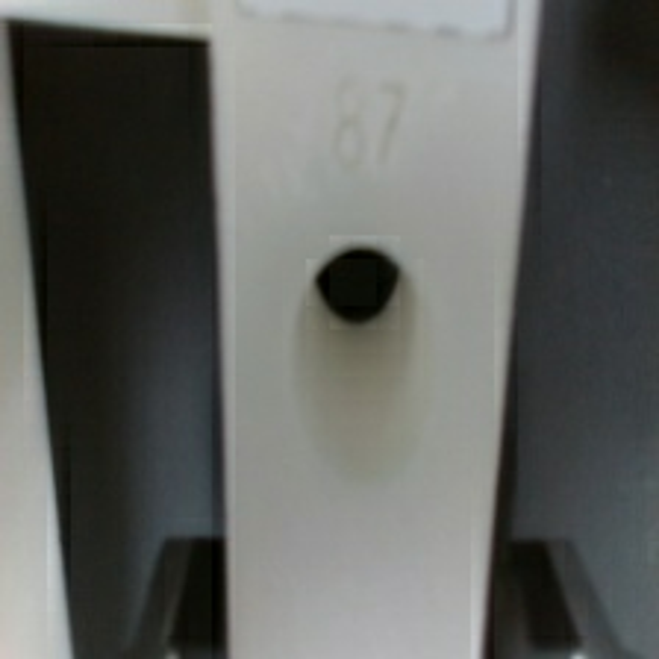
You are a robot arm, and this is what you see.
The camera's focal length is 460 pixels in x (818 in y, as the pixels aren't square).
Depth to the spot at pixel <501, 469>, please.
8.7cm.

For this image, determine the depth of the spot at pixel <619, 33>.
7.2cm.

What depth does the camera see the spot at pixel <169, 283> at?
8.1cm.

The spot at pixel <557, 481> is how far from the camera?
8.8cm.

